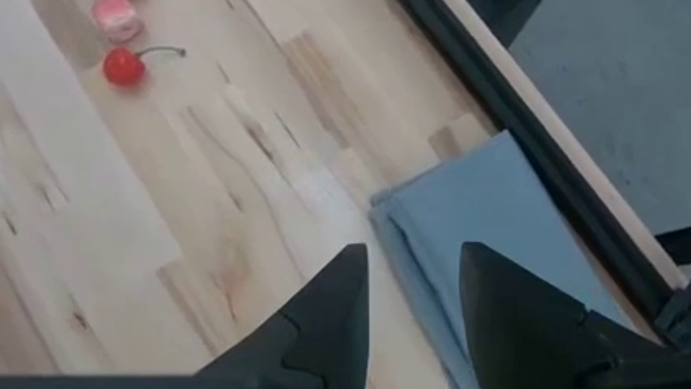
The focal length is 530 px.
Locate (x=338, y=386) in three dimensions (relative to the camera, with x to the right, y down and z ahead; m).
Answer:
(-0.001, 0.024, 0.068)

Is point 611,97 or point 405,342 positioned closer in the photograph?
point 405,342

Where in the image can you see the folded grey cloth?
(495, 234)

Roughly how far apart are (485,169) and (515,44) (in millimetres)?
1110

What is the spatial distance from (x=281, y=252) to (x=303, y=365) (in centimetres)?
29.4

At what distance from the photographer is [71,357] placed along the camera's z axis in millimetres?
332

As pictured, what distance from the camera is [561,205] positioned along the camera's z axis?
0.360 m

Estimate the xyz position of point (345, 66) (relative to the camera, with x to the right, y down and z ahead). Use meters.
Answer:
(0.000, -0.094, 0.384)

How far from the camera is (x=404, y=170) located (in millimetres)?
369

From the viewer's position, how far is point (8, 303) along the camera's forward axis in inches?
13.26

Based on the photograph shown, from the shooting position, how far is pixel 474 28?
15.08 inches

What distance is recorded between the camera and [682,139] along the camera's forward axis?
1303 millimetres

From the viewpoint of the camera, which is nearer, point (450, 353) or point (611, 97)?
point (450, 353)

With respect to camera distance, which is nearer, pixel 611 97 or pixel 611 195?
pixel 611 195

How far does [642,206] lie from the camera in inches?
49.39

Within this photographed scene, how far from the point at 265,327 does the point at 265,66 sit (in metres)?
0.331

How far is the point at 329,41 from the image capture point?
1.272 ft

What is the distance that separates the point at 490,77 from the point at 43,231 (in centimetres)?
31.5
